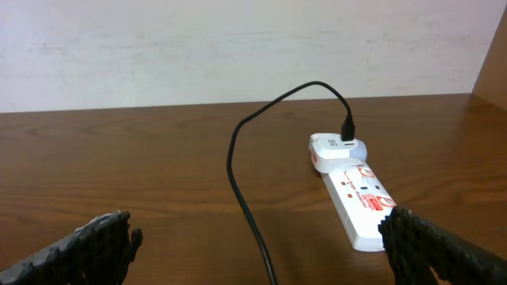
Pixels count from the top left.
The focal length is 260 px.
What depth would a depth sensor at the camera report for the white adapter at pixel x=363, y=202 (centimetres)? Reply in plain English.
The estimated depth of the white adapter at pixel x=363, y=202 from the camera is 29.6 centimetres.
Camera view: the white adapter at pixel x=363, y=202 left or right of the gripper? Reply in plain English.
The white adapter at pixel x=363, y=202 lies to the gripper's right.
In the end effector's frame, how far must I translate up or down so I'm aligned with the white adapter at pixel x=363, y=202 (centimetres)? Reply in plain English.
The gripper's vertical error to the white adapter at pixel x=363, y=202, expressed in its own frame, is 11.6 centimetres down.
